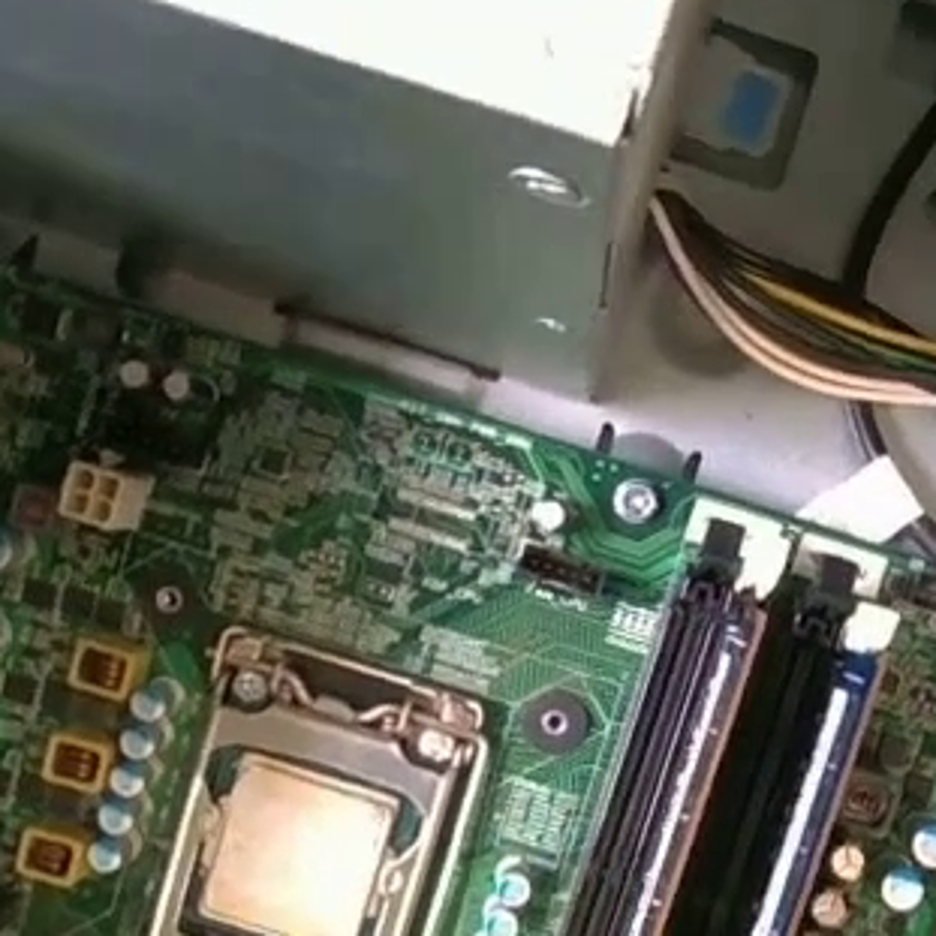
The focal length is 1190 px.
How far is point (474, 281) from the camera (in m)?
0.139
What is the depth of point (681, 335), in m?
0.225
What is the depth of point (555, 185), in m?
0.088
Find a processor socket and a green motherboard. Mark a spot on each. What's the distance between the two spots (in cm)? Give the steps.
Processor socket: pixel (341, 771), depth ≈ 21.8 cm
Green motherboard: pixel (79, 576), depth ≈ 21.8 cm
Gap in the image plane ≈ 6.0 cm
Depth gap = 21.8 − 21.8 = 0.0 cm
Distance = √(gap in the image plane² + depth gap²) = √(6.0² + 0.0²) = 6.0 cm
